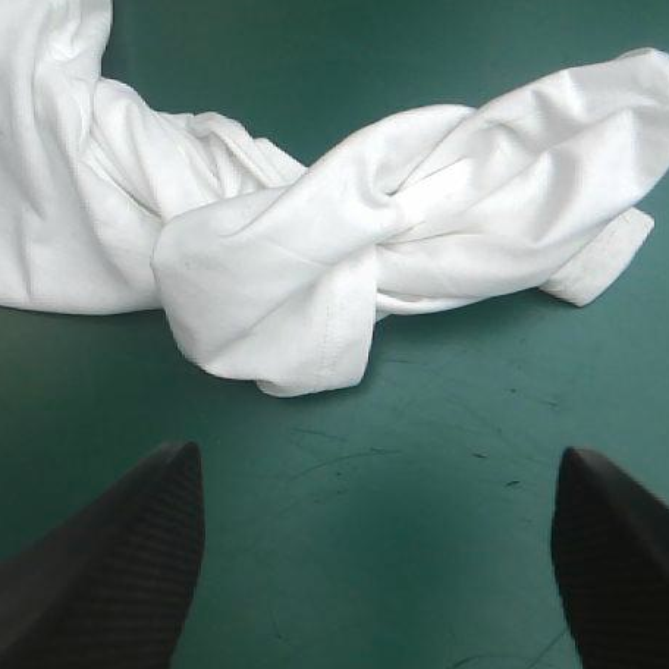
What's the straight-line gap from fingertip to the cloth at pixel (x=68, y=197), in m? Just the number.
0.299

